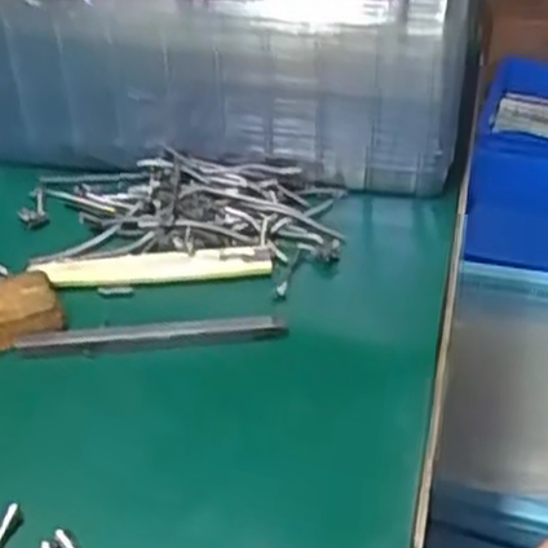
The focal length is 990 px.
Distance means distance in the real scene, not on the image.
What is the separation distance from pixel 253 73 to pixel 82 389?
0.608 feet

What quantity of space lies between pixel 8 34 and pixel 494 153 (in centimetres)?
121.8

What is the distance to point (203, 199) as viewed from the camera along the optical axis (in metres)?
0.53

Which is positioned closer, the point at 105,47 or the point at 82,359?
the point at 82,359

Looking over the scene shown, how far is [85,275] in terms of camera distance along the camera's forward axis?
492mm

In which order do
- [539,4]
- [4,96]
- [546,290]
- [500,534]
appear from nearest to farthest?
[4,96] < [500,534] < [546,290] < [539,4]

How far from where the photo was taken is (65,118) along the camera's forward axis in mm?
549

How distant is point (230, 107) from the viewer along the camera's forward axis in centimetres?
52.8

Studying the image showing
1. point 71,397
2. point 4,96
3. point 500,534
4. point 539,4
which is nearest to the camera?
point 71,397

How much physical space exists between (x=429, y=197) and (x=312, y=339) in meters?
0.14

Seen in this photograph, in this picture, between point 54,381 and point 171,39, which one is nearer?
point 54,381

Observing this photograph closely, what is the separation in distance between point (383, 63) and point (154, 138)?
13.2 cm

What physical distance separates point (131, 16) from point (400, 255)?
0.609 feet

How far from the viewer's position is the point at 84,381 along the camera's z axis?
44.2 cm

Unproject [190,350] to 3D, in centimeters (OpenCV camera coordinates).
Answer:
(-3.9, 3.6, 45.9)

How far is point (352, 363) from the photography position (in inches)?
18.24

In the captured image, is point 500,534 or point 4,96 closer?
point 4,96

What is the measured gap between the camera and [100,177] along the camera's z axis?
571 mm

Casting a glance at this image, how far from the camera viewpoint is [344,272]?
516 millimetres

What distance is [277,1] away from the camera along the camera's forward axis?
0.51 m

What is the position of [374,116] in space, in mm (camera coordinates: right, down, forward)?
(52, -81, 521)

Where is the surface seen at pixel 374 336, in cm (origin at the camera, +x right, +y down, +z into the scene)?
(5.0, 3.2, 49.7)

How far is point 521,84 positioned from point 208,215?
1.32m
